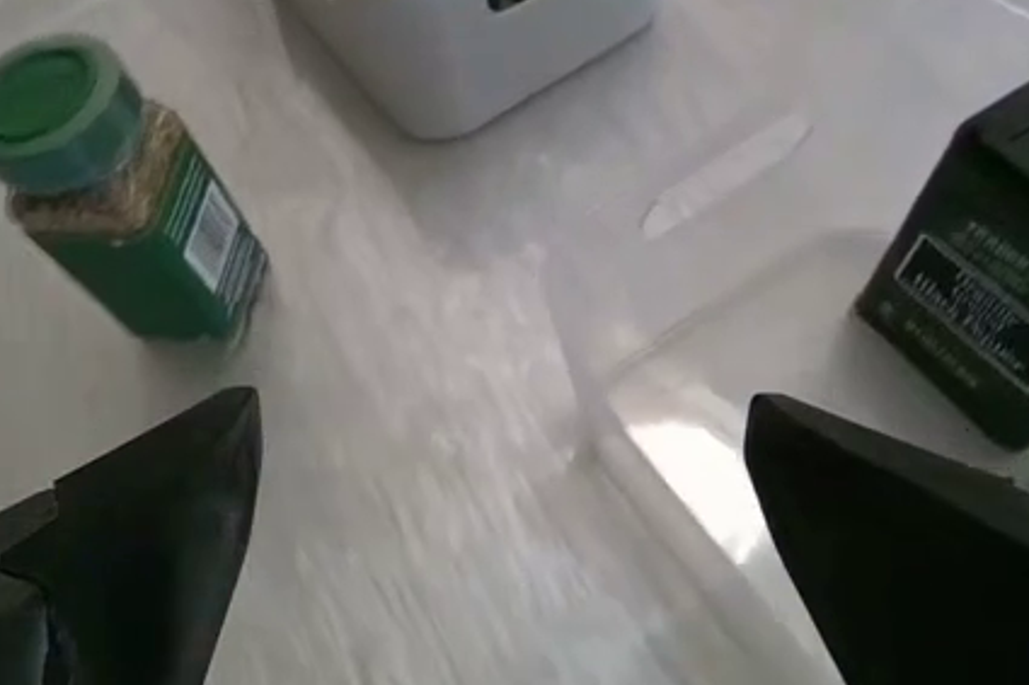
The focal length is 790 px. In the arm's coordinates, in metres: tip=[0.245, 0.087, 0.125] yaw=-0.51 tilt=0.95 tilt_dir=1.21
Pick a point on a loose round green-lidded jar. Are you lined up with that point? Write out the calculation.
Loose round green-lidded jar: at (115, 190)
Going straight down, the gripper lands at: (566, 603)
Offset right in the picture ≈ -0.105 m
Offset up in the picture ≈ 0.089 m
Picture right, in the arm's axes = (cos(yaw), sin(yaw)) = (cos(-0.51), sin(-0.51)) = (0.873, -0.488)
Picture up, in the arm's axes = (-sin(yaw), cos(yaw)) = (0.488, 0.873)
Move = offset right × picture right + offset up × picture up = -0.105 × (0.873, -0.488) + 0.089 × (0.488, 0.873) = (-0.048, 0.129) m
New position = tip + move = (0.245, 0.087) + (-0.048, 0.129) = (0.197, 0.216) m
Length of the move = √((-0.048)² + 0.129²) = 0.138 m
Lined up (within 0.02 m)? 0.138 ≥ 0.02, so no
